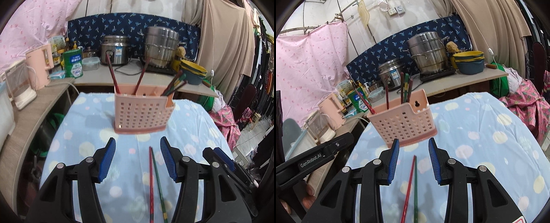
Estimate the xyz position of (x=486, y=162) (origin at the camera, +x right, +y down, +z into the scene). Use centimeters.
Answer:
(17.7, 11.3, 19.5)

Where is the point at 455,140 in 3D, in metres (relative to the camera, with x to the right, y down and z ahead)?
(0.124, 0.076, 0.292)

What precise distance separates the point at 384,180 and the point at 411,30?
119.1 cm

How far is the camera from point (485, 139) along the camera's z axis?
0.816 ft

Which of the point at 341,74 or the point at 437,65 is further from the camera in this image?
the point at 341,74

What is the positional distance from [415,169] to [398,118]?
150 mm

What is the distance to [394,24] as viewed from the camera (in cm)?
87.5

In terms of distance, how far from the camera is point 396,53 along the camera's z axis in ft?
3.220

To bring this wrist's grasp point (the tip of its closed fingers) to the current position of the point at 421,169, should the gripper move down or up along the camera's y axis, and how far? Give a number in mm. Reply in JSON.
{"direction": "down", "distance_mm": 107}

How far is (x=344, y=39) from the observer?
868 millimetres

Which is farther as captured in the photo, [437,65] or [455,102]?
[437,65]

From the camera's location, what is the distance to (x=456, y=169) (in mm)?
66

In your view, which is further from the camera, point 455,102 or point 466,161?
point 455,102

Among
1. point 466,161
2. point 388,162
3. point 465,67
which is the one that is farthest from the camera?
point 465,67

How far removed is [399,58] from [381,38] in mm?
490

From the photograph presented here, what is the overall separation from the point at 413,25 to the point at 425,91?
89.7cm

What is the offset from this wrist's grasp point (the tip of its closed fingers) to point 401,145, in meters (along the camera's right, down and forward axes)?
(-0.044, 0.067, 0.227)

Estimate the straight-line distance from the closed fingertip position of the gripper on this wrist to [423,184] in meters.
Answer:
0.159

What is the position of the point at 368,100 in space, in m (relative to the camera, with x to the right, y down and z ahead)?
(-0.357, -0.115, 0.772)

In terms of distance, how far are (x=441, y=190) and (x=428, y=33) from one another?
82.9cm

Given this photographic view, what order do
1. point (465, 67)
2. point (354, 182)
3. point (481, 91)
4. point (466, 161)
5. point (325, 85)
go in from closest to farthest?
1. point (354, 182)
2. point (466, 161)
3. point (465, 67)
4. point (481, 91)
5. point (325, 85)

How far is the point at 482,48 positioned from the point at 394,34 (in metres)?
0.910

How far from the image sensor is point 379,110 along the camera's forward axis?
0.349 metres

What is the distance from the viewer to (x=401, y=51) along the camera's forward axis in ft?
3.171

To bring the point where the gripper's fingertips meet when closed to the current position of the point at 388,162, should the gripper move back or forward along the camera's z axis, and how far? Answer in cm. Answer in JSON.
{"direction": "back", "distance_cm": 4.8}

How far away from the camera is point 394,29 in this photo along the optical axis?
90.9cm

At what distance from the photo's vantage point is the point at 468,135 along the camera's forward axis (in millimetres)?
287
